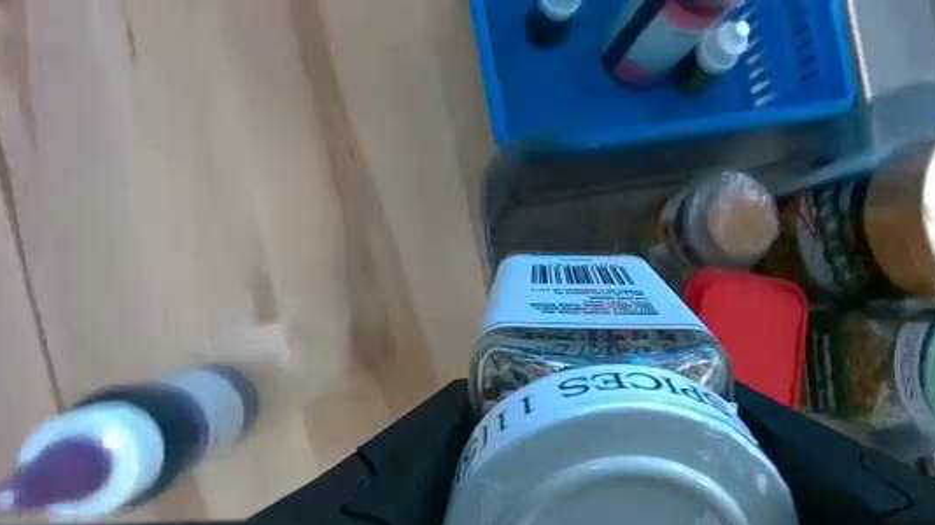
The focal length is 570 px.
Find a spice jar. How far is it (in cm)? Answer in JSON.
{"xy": [921, 375], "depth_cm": 18.0}
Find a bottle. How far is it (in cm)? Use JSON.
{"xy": [107, 454], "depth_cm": 13.9}
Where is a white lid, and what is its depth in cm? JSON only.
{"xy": [620, 524], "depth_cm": 6.5}
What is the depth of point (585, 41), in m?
0.269
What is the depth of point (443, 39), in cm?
25.6
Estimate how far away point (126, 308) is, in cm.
22.7
